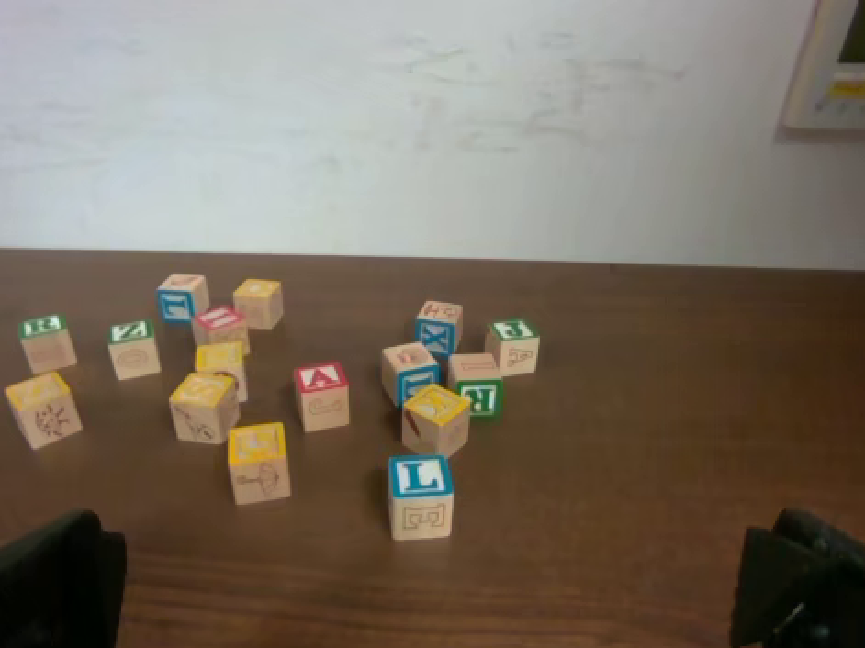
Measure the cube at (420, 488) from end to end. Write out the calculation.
Actual size: about 4.2 cm
Endpoints: (420, 456), (420, 538)
Apparent size = 538 - 456 = 82 px
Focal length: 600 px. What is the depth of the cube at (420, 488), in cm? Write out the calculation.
Distance from the camera = focal length * actual size / apparent size = 600 * 4.2 / 82 = 30.7 cm
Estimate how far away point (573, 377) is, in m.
0.44
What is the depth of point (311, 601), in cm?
27.4
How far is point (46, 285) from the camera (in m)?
0.56
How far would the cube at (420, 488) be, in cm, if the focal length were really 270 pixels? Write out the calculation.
Distance from the camera = focal length * actual size / apparent size = 270 * 4.2 / 82 = 13.8 cm
